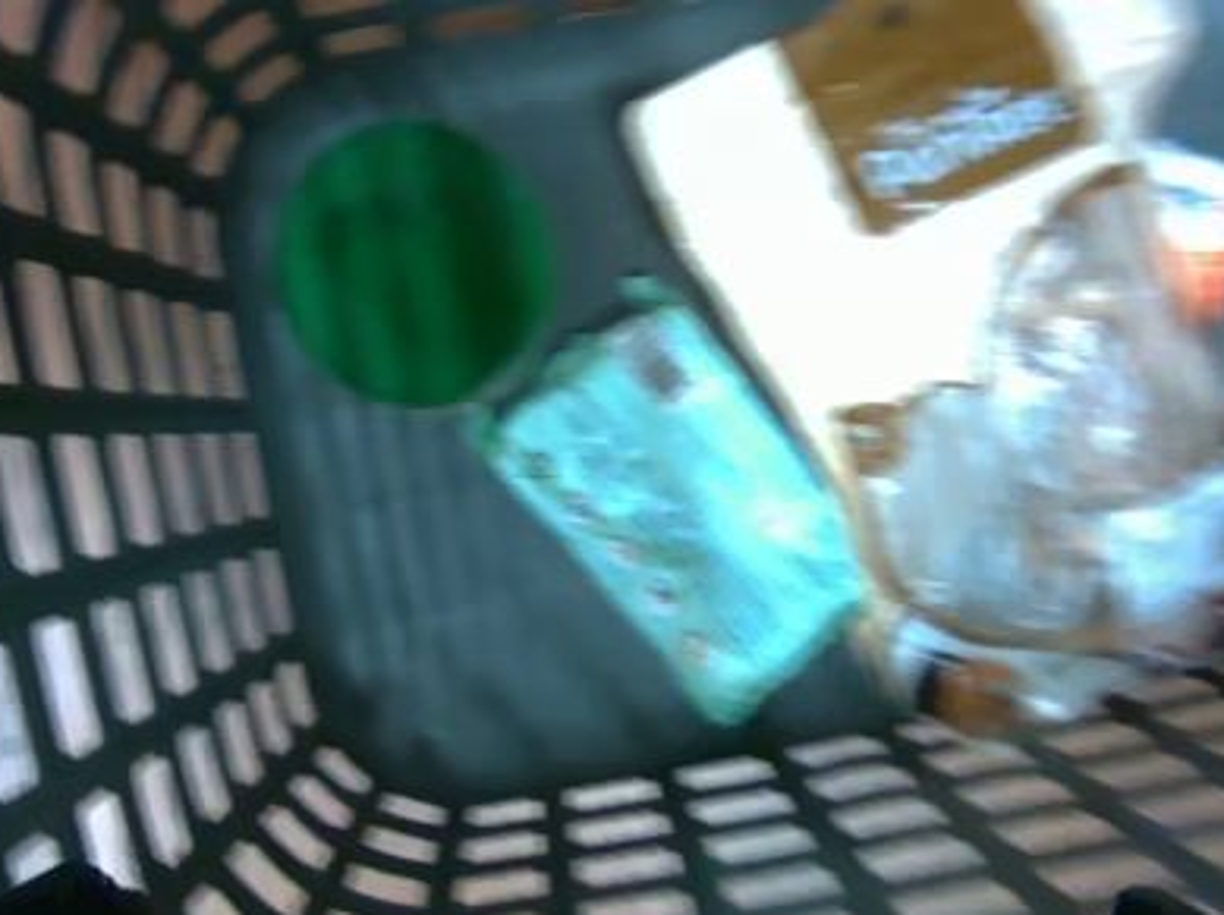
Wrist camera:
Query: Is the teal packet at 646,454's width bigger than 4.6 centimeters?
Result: Yes
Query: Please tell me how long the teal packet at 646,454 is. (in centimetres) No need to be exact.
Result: 12 centimeters
